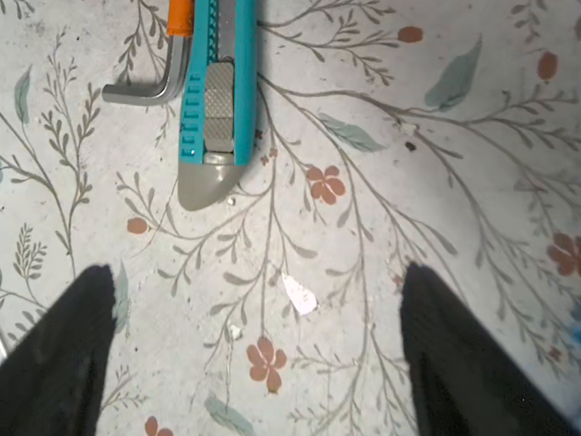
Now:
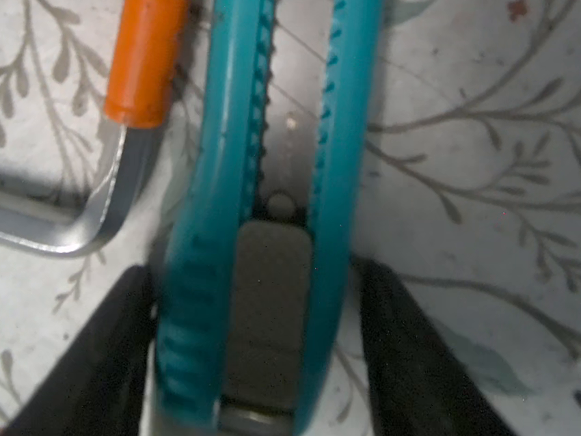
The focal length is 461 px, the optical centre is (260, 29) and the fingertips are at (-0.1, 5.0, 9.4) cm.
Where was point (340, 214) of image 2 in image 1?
[246, 53]
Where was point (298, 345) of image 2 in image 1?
[231, 115]
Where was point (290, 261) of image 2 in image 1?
[225, 75]
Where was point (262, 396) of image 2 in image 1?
[220, 145]
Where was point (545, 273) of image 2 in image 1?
[371, 78]
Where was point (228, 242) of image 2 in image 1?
[202, 75]
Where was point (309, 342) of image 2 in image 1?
[237, 113]
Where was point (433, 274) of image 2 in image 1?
[318, 90]
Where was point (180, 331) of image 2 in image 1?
[187, 121]
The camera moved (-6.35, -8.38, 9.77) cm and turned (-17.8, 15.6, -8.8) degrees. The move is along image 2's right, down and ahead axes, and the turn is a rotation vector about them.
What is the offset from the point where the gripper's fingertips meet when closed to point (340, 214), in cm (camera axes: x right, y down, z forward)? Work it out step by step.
Match in image 1: (246, 53)
Lens distortion: small
Corrected for the turn = (246, 53) rotated by (17.8, -15.6, 8.8) degrees = (121, -109)
Shift in y = -109 − 214 = -323 px
Pixels from centre = -109 − 29 = -138 px
Depth = (focal length × move down − pixels from centre × move ahead) / shift = (461 × (-8.38) − (-138) × 9.77) / (-323) = (-3863.18 − (-1348.26)) / (-323) = -2514.92 / (-323) = 7.8 cm
Right of the camera ≈ 1.4 cm
Down from the camera ≈ 2.9 cm
From the fingertips = (right, down, depth) − fingertips = (1.4, 2.9, 7.8) − (-0.1, 5.0, 9.4) = (1.5, -2.1, -1.6) cm
Between the fingers? no
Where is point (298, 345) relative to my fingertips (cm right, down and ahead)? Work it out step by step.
Match in image 1: (231, 115)
Lens distortion: small
Corrected for the turn = (231, 115) rotated by (17.8, -15.6, 8.8) degrees = (97, -45)
Shift in y = -45 − 345 = -390 px
Pixels from centre = -45 − 29 = -74 px
Depth = (focal length × move down − pixels from centre × move ahead) / shift = (461 × (-8.38) − (-74) × 9.77) / (-390) = (-3863.18 − (-722.98)) / (-390) = -3140.2 / (-390) = 8.1 cm
Right of the camera ≈ 0.7 cm
Down from the camera ≈ 5.2 cm
From the fingertips = (right, down, depth) − fingertips = (0.7, 5.2, 8.1) − (-0.1, 5.0, 9.4) = (0.8, 0.2, -1.3) cm
Between the fingers? yes
